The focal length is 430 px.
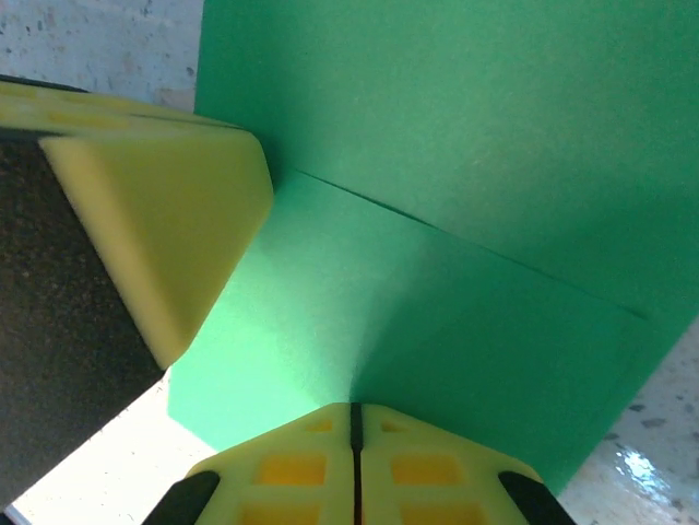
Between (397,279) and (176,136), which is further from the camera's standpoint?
(397,279)

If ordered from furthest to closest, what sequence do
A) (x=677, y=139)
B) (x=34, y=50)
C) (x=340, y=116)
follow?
(x=34, y=50)
(x=340, y=116)
(x=677, y=139)

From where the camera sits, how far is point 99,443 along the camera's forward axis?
15.9cm

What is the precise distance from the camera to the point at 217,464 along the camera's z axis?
0.06 meters

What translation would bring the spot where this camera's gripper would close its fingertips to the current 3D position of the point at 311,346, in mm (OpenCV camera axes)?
(-10, -17, 3)

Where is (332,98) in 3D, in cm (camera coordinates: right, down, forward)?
(-0.3, -3.0, 7.6)

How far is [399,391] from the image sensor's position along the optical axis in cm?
8.8

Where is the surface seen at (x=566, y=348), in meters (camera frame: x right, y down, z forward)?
(0.036, 0.013, 0.070)

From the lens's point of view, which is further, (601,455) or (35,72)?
(35,72)

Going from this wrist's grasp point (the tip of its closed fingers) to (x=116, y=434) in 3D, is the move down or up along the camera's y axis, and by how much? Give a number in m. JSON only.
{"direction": "down", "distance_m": 0.025}

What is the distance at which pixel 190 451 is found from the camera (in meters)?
0.13

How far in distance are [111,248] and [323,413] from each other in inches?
1.95

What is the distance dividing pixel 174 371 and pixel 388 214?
84 millimetres

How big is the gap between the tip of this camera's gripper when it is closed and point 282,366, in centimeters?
2.3

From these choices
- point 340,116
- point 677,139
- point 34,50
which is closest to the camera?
point 677,139

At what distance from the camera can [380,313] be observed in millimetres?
85

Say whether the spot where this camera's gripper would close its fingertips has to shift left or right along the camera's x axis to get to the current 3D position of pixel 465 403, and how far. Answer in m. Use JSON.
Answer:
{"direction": "right", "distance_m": 0.021}

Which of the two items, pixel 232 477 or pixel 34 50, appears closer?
pixel 232 477

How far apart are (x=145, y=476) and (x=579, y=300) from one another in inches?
6.05

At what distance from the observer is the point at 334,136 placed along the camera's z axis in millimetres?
78

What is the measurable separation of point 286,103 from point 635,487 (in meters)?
0.09

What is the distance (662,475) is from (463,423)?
3.2 centimetres

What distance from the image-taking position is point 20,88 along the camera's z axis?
0.07m

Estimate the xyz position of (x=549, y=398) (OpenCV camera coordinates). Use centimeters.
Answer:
(3.5, 2.3, 7.4)

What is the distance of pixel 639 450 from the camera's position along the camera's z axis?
0.230 feet

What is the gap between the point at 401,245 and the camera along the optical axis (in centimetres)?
7.9
